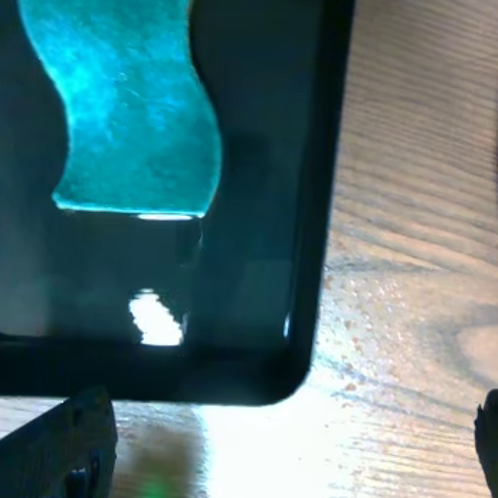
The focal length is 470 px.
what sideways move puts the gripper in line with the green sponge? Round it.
left: 3 inches
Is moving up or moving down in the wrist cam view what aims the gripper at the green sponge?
up
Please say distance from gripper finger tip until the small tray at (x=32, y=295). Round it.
roughly 7 inches
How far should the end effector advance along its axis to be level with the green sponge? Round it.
roughly 6 inches
